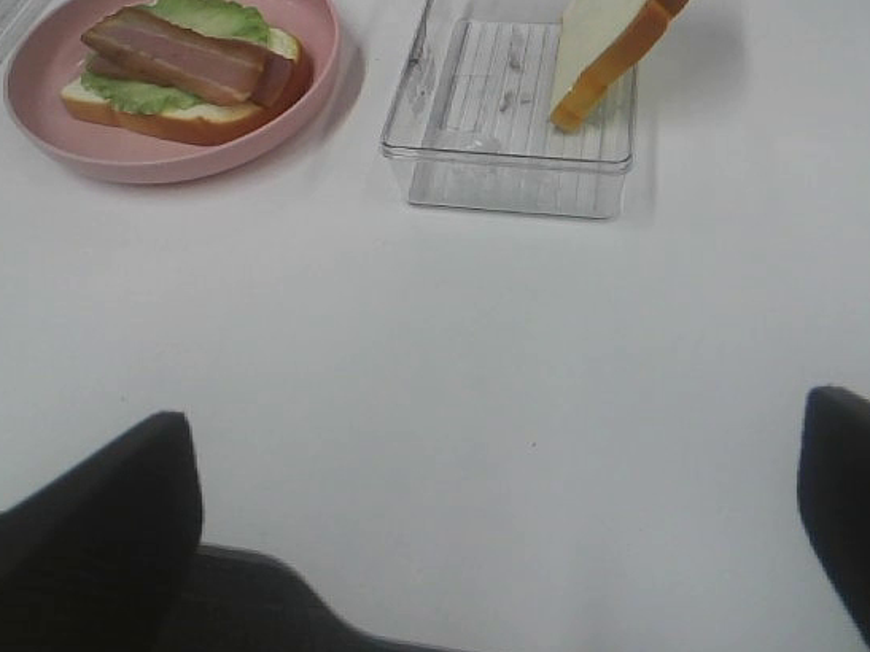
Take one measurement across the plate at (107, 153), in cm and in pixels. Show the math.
True size ≈ 19.7 cm
Opposite edges: (15, 119), (338, 22)
Size in pixels = √((338 - 15)² + (119 - 22)²) = 337 px
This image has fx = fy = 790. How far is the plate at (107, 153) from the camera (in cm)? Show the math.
Depth = focal length · true size / size in pixels = 790 · 19.7 / 337 = 46.2 cm
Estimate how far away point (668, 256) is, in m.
0.417
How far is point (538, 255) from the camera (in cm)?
42.3
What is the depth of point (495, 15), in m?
0.550
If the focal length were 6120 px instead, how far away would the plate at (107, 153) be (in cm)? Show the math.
Depth = focal length · true size / size in pixels = 6120 · 19.7 / 337 = 357.8 cm
